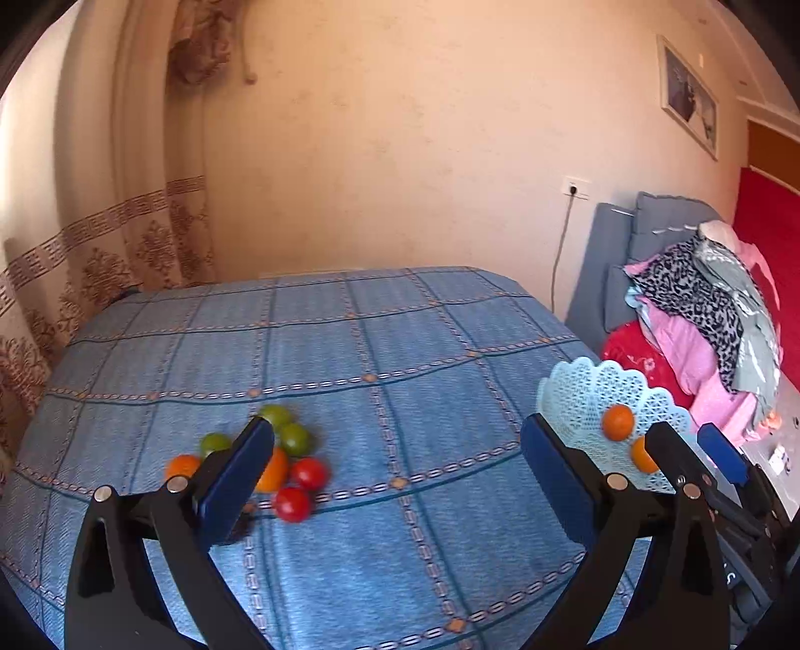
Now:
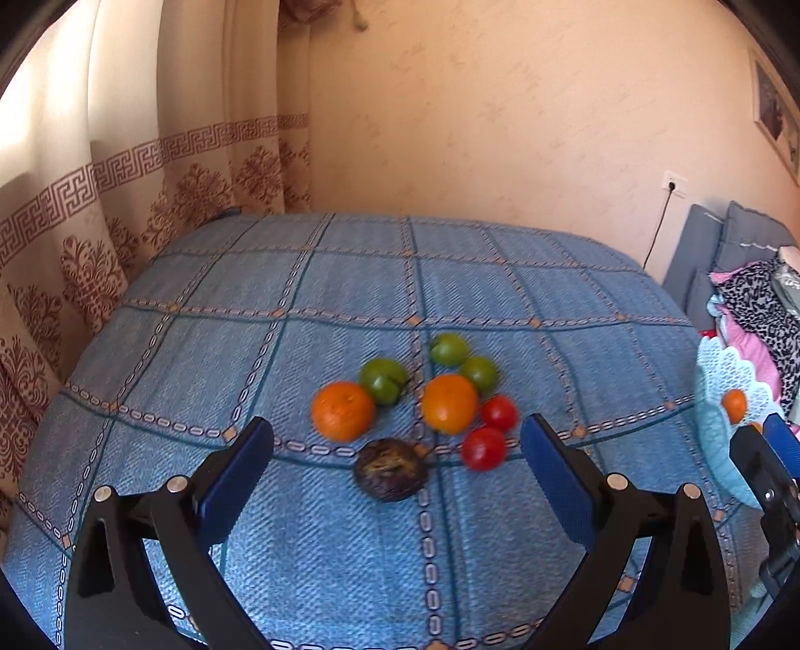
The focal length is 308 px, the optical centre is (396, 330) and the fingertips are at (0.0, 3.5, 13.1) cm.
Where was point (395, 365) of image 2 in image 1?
[221, 439]
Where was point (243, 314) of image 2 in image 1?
[130, 399]
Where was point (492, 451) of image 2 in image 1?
[299, 506]
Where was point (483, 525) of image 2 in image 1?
[295, 567]
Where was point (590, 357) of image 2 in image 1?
[424, 405]
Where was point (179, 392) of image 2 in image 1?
[90, 466]
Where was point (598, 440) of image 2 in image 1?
[421, 489]
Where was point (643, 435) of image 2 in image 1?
[482, 477]
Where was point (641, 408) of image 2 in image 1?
[483, 449]
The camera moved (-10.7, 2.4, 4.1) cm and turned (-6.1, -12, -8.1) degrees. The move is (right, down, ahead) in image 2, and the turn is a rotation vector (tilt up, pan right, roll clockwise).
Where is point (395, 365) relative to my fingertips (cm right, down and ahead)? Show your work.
Match in image 1: (221, 439)
Lens distortion: too large to triangulate
Estimated depth ≈ 20.8 cm
Right of the camera = (x - centre x) · depth / focal length = (395 - 396) · 20.8 / 308 = -0.1 cm
Down from the camera = (y - centre y) · depth / focal length = (365 - 330) · 20.8 / 308 = 2.4 cm
Offset = (right, down, depth) - fingertips = (-0.1, 2.4, 20.8) - (0.0, 3.5, 13.1) = (-0.1, -1.1, 7.7) cm
If I closed now, would that point be between the fingertips? no
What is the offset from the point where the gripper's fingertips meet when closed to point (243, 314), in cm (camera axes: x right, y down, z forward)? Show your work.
Match in image 1: (130, 399)
Lens distortion: too large to triangulate
Estimated depth ≈ 26.9 cm
Right of the camera ≈ -14.6 cm
Down from the camera ≈ -1.5 cm
Offset = (right, down, depth) - fingertips = (-14.6, -1.5, 26.9) - (0.0, 3.5, 13.1) = (-14.6, -5.0, 13.8) cm
If I closed now, would that point be between the fingertips? no
